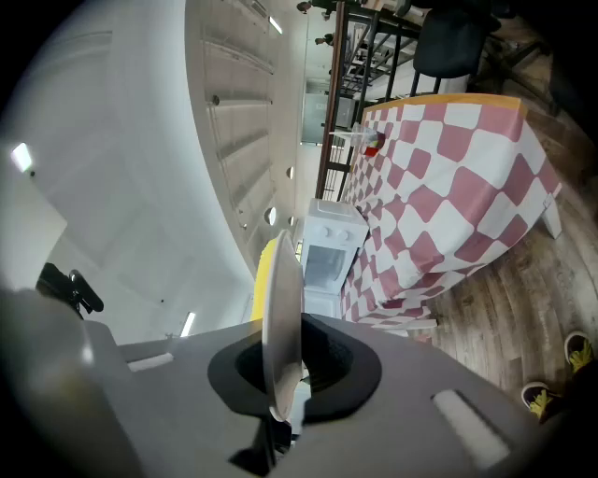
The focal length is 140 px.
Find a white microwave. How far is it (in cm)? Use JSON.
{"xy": [334, 230], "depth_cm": 52.3}
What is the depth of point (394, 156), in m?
0.357
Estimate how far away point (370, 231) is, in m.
0.514
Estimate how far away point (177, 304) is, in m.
2.177
